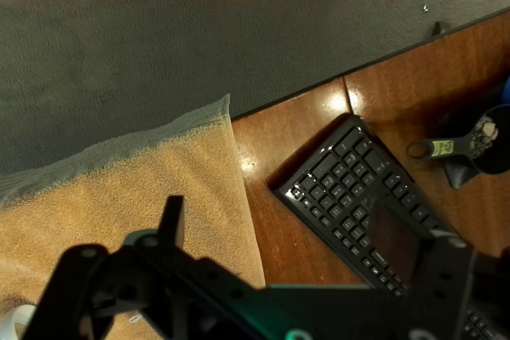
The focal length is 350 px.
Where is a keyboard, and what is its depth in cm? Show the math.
Position in the image: (351, 175)
Endpoints: (332, 249), (406, 172)
Apparent size = sqrt((406 - 332)^2 + (249 - 172)^2) = 107 px
Real size: about 13.5 cm
Distance = focal length * real size / apparent size = 350 * 13.5 / 107 = 44.2 cm
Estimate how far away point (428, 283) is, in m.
0.088
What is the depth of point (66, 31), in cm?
103.0
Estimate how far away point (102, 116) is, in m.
1.120
